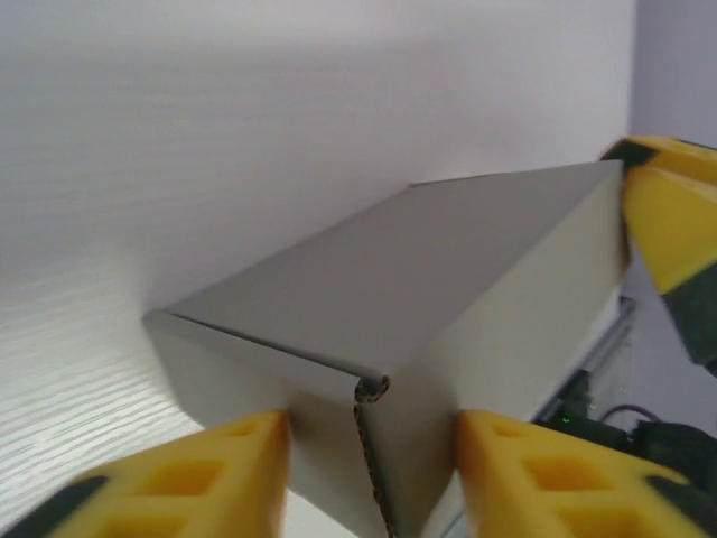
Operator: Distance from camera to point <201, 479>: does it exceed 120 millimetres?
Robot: No
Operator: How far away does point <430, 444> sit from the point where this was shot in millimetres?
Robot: 85 millimetres from the camera.
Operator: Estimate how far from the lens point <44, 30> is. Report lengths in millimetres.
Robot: 114 millimetres.
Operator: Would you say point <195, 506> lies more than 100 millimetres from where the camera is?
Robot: No
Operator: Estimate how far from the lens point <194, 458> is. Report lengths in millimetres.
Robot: Roughly 71 millimetres.
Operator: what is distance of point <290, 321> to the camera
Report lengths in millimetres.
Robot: The depth is 107 millimetres.
